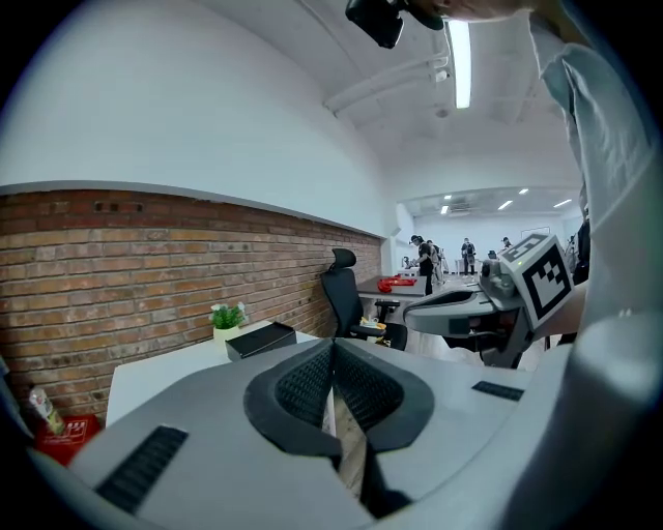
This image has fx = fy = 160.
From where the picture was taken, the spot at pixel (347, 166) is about 1.67m away.
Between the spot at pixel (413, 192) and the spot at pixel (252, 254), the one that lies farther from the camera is the spot at pixel (413, 192).
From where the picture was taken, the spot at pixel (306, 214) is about 1.12m away.
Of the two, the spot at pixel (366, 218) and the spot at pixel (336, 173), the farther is the spot at pixel (366, 218).
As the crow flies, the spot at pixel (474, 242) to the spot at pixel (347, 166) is 6.15m.
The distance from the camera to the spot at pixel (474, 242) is 4.73m.
